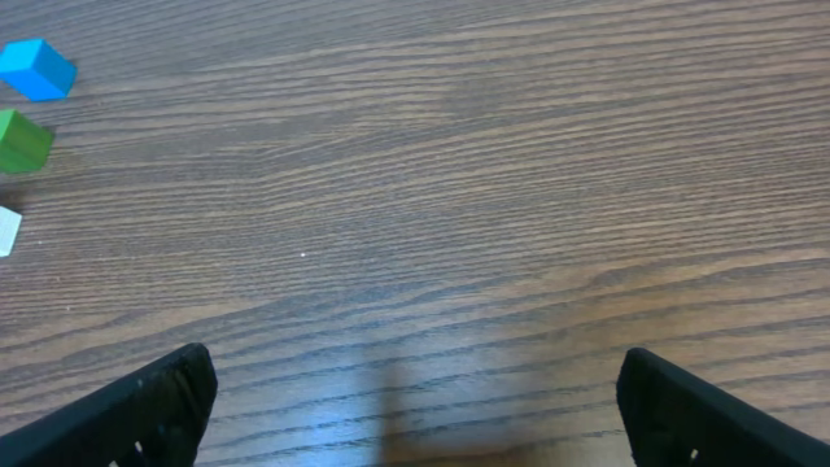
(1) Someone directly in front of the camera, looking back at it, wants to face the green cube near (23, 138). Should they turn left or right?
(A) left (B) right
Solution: B
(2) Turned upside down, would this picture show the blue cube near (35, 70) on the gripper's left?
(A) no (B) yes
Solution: A
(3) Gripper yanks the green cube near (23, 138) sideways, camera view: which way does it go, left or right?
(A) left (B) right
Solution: B
